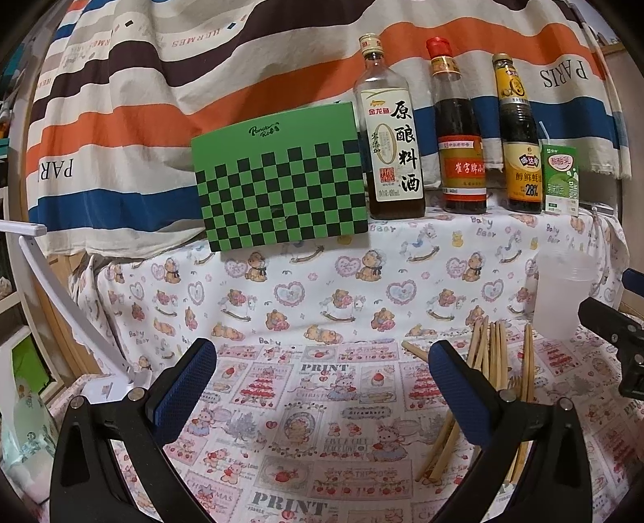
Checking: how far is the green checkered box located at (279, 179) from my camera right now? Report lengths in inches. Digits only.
9

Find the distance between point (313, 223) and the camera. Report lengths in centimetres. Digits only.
24

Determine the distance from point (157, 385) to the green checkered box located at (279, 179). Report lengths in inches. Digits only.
8

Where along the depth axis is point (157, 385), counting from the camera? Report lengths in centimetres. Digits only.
7

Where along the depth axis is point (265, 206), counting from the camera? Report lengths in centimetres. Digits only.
24

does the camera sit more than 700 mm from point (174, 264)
No

